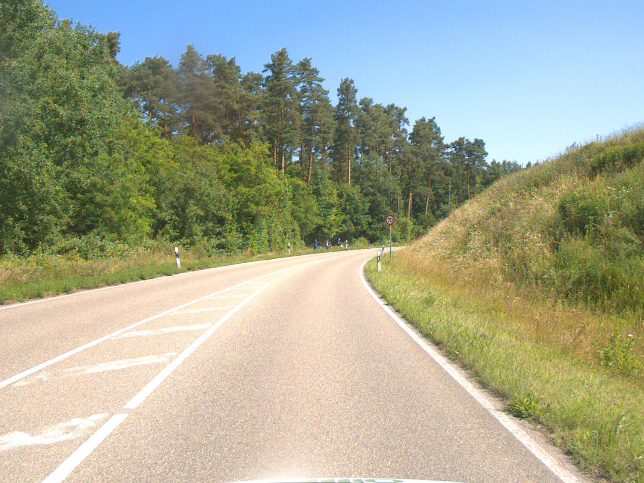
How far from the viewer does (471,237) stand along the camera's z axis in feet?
107

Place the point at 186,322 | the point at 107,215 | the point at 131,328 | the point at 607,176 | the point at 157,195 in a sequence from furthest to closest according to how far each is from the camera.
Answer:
the point at 157,195
the point at 107,215
the point at 607,176
the point at 186,322
the point at 131,328

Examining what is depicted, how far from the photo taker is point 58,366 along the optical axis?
25.2 ft

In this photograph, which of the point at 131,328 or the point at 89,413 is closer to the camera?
the point at 89,413

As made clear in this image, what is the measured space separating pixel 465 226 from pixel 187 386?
31673mm

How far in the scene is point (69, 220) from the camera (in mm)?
33177

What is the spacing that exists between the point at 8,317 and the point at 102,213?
2481 cm

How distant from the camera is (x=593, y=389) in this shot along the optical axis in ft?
20.8

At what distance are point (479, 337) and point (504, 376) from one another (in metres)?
1.93

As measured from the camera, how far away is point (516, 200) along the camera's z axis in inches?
1259

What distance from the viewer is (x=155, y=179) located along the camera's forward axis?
4534 cm

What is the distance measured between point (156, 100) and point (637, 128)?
5977cm

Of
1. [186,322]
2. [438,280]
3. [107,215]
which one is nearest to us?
[186,322]

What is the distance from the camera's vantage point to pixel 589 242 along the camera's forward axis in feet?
66.7

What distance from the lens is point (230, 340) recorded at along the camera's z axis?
9762mm

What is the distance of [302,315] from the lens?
43.4ft

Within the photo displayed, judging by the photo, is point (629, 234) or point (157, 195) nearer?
point (629, 234)

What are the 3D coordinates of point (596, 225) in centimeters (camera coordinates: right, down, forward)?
(908, -50, 2156)

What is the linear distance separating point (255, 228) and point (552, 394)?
171 ft

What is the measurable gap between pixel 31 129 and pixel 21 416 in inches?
958

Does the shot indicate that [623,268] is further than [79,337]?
Yes

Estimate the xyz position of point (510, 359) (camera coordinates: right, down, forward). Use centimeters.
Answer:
(226, 135, 780)

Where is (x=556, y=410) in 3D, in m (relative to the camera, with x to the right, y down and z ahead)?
(2.03, 1.40, 5.66)
